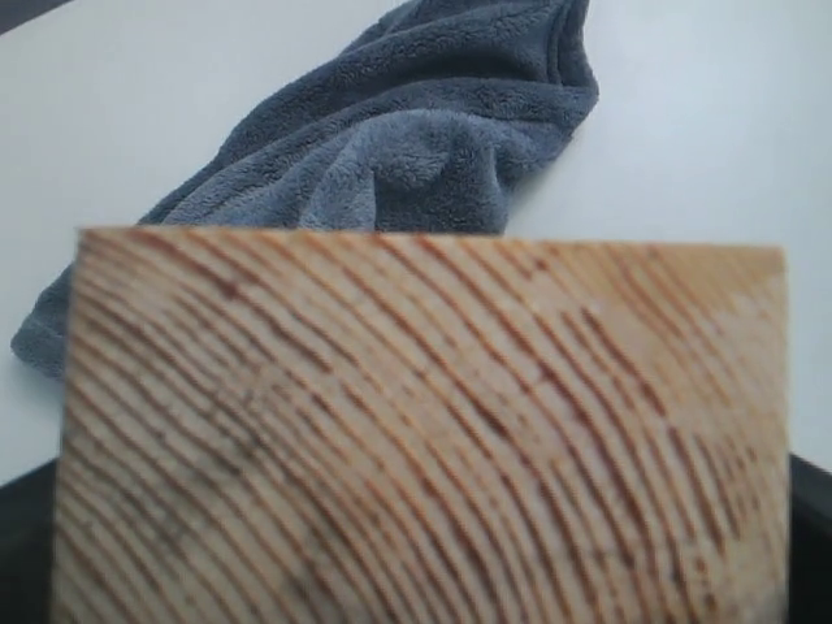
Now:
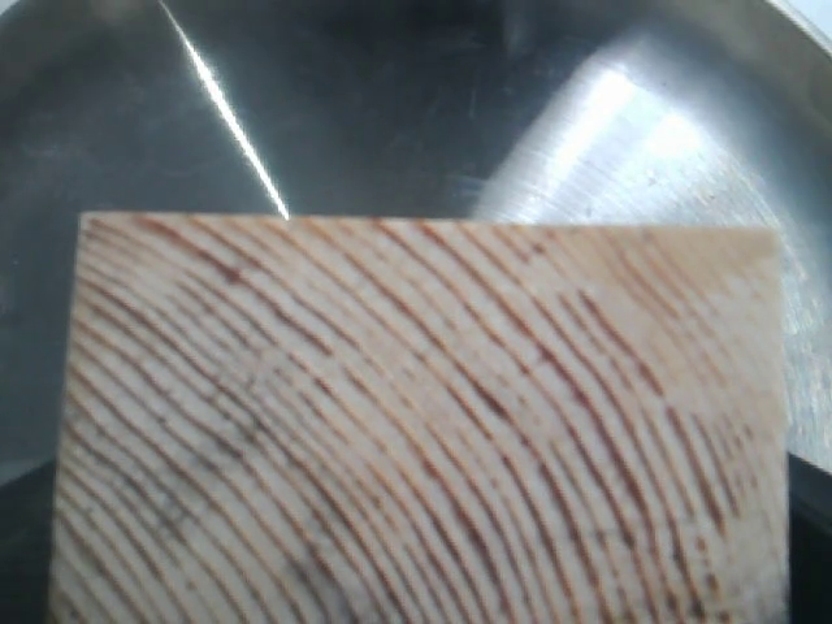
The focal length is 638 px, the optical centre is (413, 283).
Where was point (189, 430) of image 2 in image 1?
moved
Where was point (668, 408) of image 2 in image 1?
moved
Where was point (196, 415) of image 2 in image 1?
moved
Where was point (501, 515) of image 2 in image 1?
moved
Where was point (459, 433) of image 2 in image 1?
moved
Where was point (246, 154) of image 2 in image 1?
out of view
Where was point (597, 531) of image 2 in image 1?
moved
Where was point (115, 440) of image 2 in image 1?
moved
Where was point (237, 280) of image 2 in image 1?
moved
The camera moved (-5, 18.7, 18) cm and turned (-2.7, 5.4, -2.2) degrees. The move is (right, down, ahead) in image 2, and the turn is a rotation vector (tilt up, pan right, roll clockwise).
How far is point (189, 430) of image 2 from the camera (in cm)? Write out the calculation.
Match in image 1: it moved, so can't triangulate
Depth: about 7.2 cm
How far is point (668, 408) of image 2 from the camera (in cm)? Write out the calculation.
Match in image 1: it moved, so can't triangulate
Depth: about 7.2 cm
